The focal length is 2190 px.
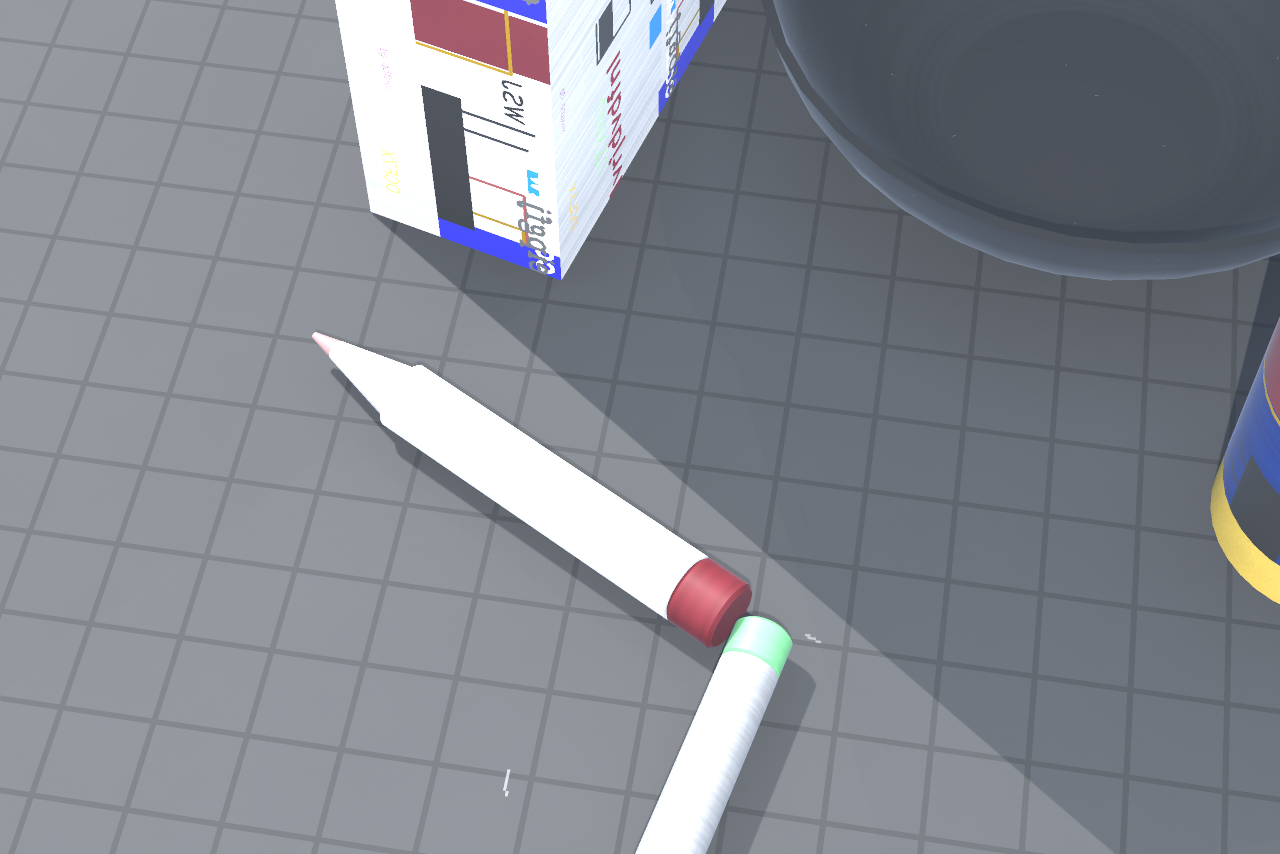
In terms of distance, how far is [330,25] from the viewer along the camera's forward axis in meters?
0.655

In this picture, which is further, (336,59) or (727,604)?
(336,59)

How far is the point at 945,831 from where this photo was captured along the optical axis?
1.681 ft

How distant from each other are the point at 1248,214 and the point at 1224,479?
90 mm

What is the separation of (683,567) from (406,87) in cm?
14.3

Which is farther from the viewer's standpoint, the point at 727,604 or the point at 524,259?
the point at 524,259

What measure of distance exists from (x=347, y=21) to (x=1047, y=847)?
264mm

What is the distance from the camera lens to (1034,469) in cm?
56.7

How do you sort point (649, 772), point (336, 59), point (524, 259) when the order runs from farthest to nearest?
point (336, 59) → point (524, 259) → point (649, 772)

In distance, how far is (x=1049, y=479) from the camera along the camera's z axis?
56.6 cm

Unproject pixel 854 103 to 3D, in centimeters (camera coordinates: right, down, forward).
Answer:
(6.0, -9.0, 61.2)

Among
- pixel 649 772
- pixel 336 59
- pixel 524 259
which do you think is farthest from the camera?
pixel 336 59

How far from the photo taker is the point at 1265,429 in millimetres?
512

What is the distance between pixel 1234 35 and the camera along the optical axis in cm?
64.1

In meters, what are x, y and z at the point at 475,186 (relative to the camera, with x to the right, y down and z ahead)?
(-0.044, -0.064, 0.583)

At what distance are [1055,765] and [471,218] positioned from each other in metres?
0.213

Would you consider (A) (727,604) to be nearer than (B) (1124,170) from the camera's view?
Yes

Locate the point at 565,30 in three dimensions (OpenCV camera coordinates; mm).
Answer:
(-18, -96, 531)

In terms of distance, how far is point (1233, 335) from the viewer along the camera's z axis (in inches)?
23.25

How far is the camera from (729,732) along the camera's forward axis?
0.511 metres

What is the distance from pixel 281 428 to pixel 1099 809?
0.752 feet

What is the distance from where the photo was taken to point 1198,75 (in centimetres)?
63.7
